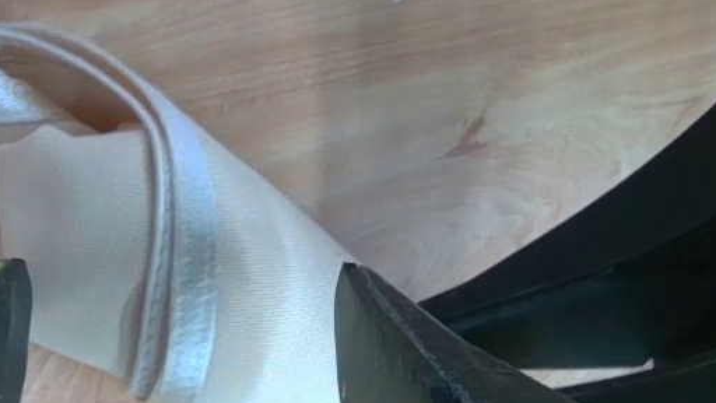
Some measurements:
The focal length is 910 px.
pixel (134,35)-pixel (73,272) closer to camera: pixel (73,272)
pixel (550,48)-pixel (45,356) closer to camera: pixel (45,356)
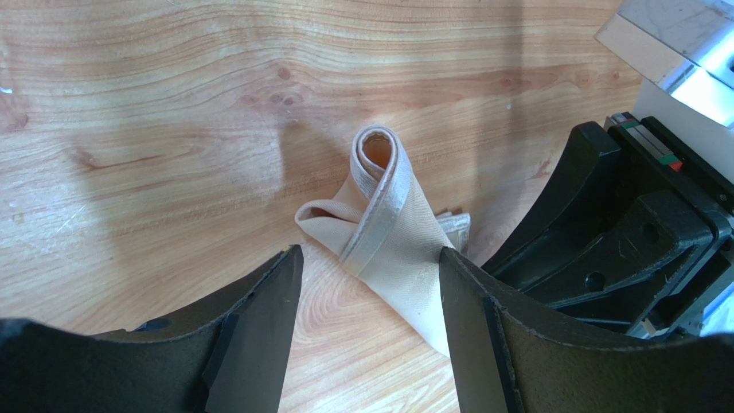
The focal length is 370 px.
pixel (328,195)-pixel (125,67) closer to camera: pixel (125,67)
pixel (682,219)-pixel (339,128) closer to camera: pixel (682,219)
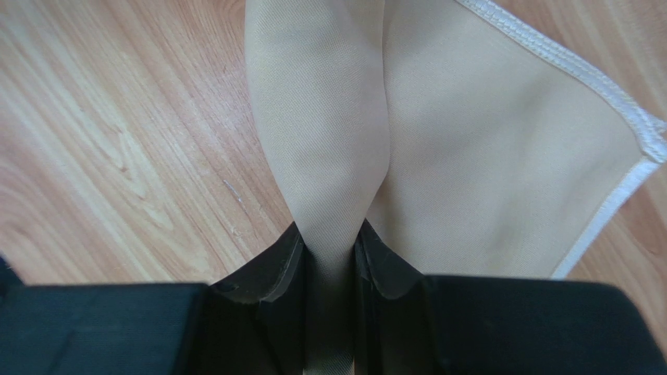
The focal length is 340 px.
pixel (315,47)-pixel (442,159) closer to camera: pixel (315,47)
